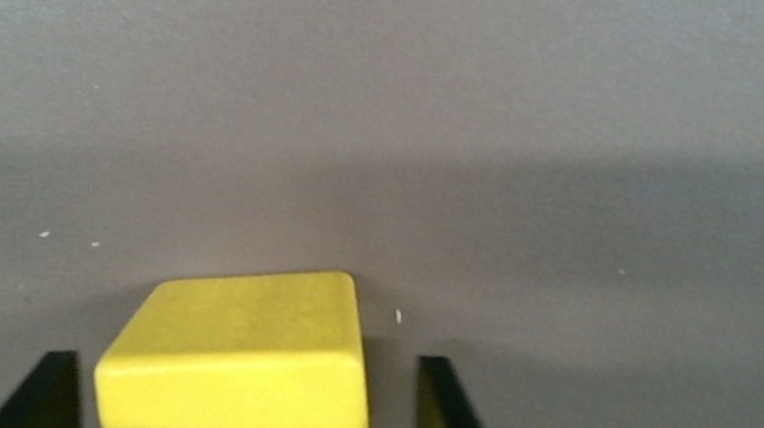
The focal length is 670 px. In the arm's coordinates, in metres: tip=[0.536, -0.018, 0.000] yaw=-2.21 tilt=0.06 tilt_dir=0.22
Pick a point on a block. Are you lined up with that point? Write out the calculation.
Block: pixel (233, 413)
Where the gripper would land: (253, 380)
Offset right in the picture: about 0.002 m
Offset up in the picture: about 0.014 m (as if seen from straight overhead; perspective puts the point's pixel below the landing spot)
Picture right, in the arm's axes = (cos(yaw), sin(yaw)) = (cos(-2.21), sin(-2.21)) = (-0.597, -0.803)
Picture up, in the arm's axes = (-sin(yaw), cos(yaw)) = (0.803, -0.597)
Move = offset right * picture right + offset up * picture up = 0.002 * (-0.597, -0.803) + 0.014 * (0.803, -0.597) = (0.010, -0.010) m
Goal = tip + move = (0.536, -0.018) + (0.010, -0.010) = (0.546, -0.028) m
Distance to move = sqrt(0.010^2 + (-0.010)^2) = 0.014 m
Lined up (within 0.02 m)? 0.014 < 0.02, so yes
